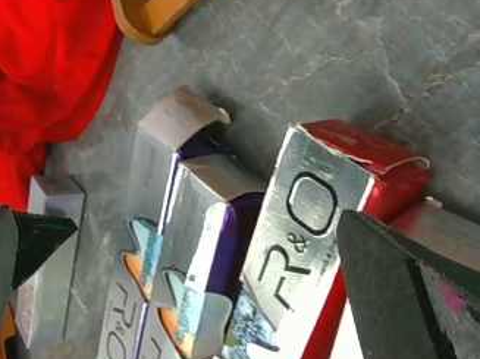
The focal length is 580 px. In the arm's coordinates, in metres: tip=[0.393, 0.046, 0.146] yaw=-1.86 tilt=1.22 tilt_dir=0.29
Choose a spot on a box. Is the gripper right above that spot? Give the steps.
Box: at (335, 169)
Where the gripper would land: (463, 204)
Error right in the image ≈ -0.030 m
Error up in the image ≈ 0.014 m
Image right, in the arm's axes = (cos(yaw), sin(yaw)) = (cos(-1.86), sin(-1.86)) = (-0.285, -0.958)
Image up, in the arm's axes = (-sin(yaw), cos(yaw)) = (0.958, -0.285)
Move = error right * image right + error up * image up = -0.030 * (-0.285, -0.958) + 0.014 * (0.958, -0.285) = (0.022, 0.025) m
Target = tip + move = (0.393, 0.046) + (0.022, 0.025) = (0.415, 0.071) m
Length of the move = sqrt(0.022^2 + 0.025^2) = 0.033 m
Lined up (within 0.02 m)? 0.033 >= 0.02, so no
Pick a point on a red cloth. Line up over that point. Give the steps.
Red cloth: at (25, 54)
Where the gripper would land: (463, 204)
Error right in the image ≈ -0.377 m
Error up in the image ≈ 0.117 m
Image right, in the arm's axes = (cos(yaw), sin(yaw)) = (cos(-1.86), sin(-1.86)) = (-0.285, -0.958)
Image up, in the arm's axes = (-sin(yaw), cos(yaw)) = (0.958, -0.285)
Move = error right * image right + error up * image up = -0.377 * (-0.285, -0.958) + 0.117 * (0.958, -0.285) = (0.220, 0.328) m
Target = tip + move = (0.393, 0.046) + (0.220, 0.328) = (0.613, 0.374) m
Length of the move = sqrt(0.220^2 + 0.328^2) = 0.395 m
Already lined up (within 0.02 m)? 0.395 >= 0.02, so no
